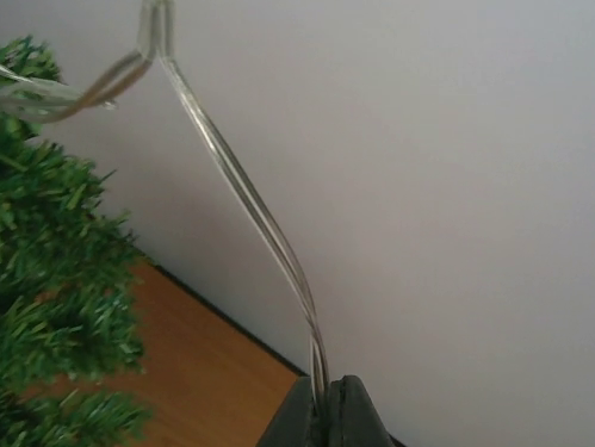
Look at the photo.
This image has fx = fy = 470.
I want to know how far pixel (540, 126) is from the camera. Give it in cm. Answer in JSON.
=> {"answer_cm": 44.1}
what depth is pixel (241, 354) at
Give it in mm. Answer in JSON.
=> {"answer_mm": 640}
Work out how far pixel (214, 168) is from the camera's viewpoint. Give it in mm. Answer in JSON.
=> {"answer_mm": 630}
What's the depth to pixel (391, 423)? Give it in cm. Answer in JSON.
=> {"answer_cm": 64.2}
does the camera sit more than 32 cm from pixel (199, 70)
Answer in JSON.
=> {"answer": true}
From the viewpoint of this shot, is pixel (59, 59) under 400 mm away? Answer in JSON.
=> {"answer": false}
